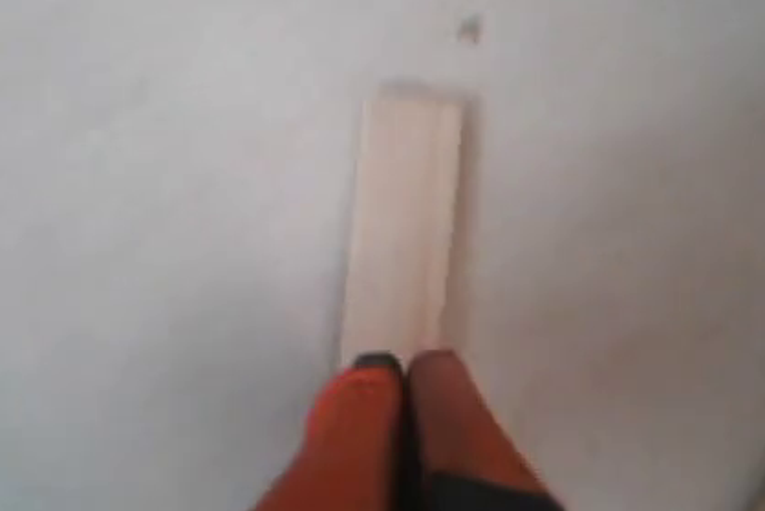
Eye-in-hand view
What offset, measured in the gripper's frame, separates the fingertips from the plain stick @ (407, 209), in cm? Digits only. Count right and down and forward as positive. -> [0.0, -1.0, 4.7]
